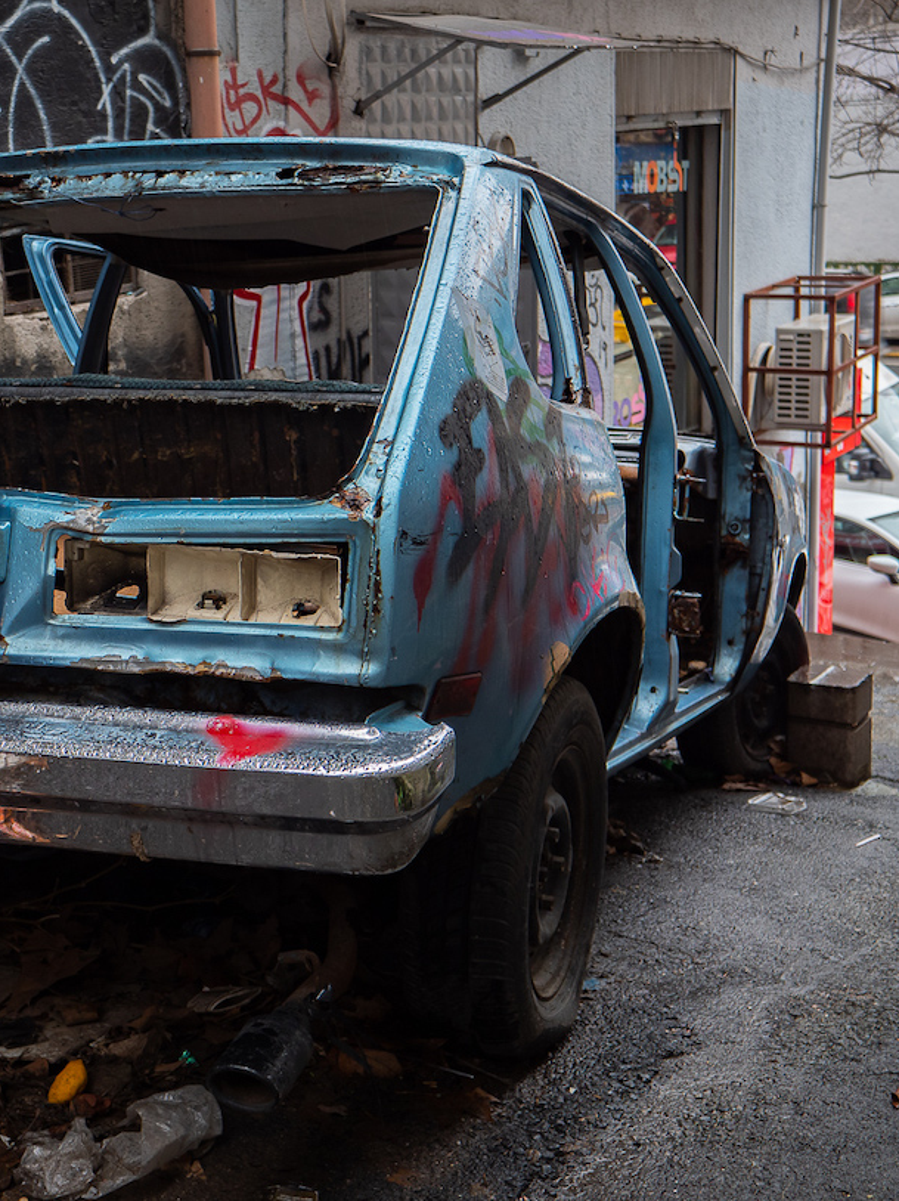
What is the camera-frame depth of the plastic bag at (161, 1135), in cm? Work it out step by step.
Opposite edges: (83, 1193), (222, 1124)
Physical span parallel to the image plane ≈ 28.6 cm
Apparent span = √((222 − 83)² + (1193 − 1124)²) = 155 px
Focal length ≈ 1540 px
Depth = focal length × physical span / apparent span = 1540 × 28.6 / 155 = 284.2 cm
